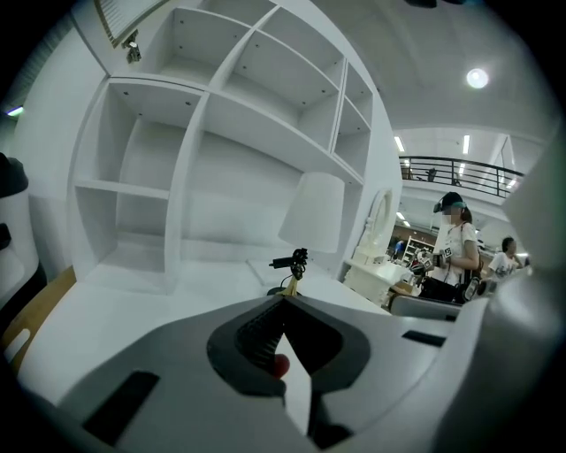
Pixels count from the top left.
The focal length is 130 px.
the black joint at pixel (292,261) camera depth: 353 mm
the spot at pixel (390,213) camera depth: 1565 mm
depth of the spot at pixel (338,113): 396 mm
